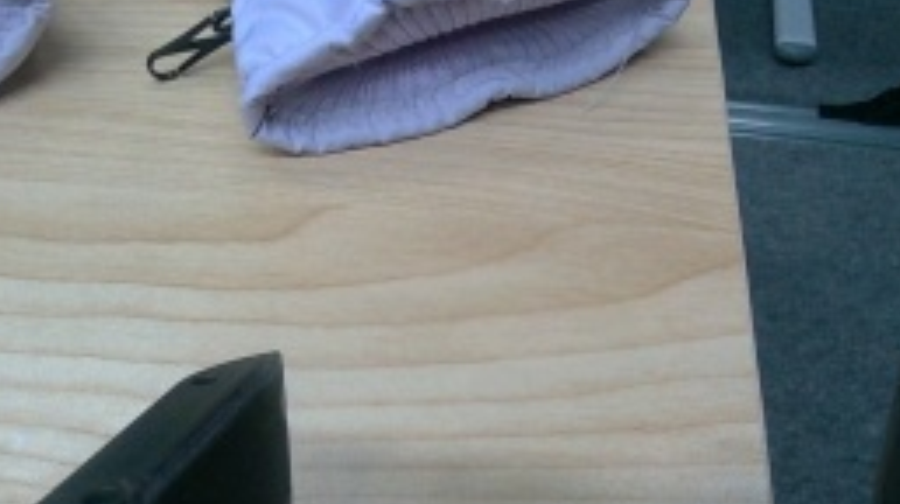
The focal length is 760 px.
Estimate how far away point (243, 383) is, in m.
0.084
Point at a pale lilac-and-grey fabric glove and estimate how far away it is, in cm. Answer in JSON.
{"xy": [397, 36], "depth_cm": 17.0}
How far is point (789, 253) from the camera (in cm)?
103.9
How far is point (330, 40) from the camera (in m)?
0.165
